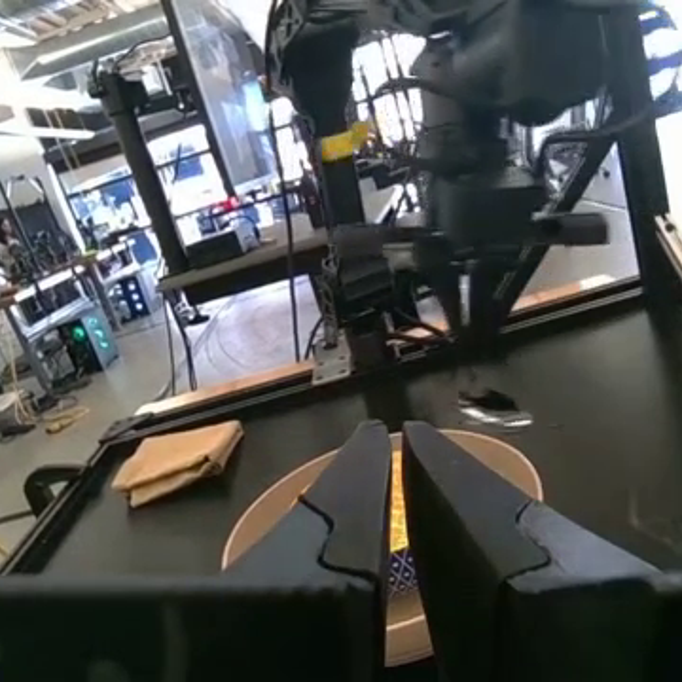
Q1. Is it a move to the right to line the TCP up with the small bowl at x=406, y=646? Format: JSON
A1. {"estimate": true}

Q2. Forward distance along the approach axis, fingertips to the small bowl at x=406, y=646? (in centimeters) Format: JSON
A2. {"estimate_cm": 16.3}

